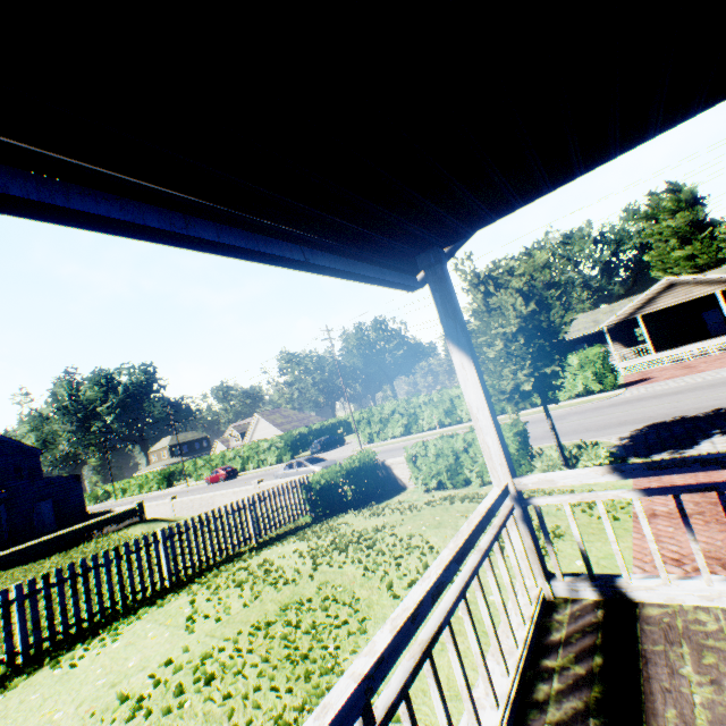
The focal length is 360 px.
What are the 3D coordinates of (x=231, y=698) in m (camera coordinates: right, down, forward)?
(-1.42, 3.64, 3.94)

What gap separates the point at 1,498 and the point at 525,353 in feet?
99.8

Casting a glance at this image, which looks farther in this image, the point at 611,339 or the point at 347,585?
the point at 611,339

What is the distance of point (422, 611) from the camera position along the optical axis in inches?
76.1

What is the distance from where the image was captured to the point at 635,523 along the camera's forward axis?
6.18 meters

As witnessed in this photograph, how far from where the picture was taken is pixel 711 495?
6.61 meters

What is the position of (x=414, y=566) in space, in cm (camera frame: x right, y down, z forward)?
(83, 326, 582)

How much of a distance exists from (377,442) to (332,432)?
89.2ft

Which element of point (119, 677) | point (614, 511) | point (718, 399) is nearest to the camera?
point (119, 677)

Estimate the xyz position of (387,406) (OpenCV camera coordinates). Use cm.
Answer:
(223, 400, 3322)

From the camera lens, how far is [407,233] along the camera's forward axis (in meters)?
3.20

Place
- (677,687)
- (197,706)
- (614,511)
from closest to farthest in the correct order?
(677,687)
(197,706)
(614,511)

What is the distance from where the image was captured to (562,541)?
6.03 meters

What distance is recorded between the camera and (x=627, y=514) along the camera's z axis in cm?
670

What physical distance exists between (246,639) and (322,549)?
10.2ft

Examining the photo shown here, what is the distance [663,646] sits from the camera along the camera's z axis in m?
2.49

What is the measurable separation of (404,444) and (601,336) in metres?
23.4

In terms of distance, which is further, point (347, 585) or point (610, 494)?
point (347, 585)

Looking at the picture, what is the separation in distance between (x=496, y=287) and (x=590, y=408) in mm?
13582

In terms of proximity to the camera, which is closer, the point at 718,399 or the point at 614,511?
the point at 614,511

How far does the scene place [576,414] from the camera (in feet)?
64.7

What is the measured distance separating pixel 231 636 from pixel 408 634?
173 inches

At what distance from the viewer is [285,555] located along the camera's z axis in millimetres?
8086
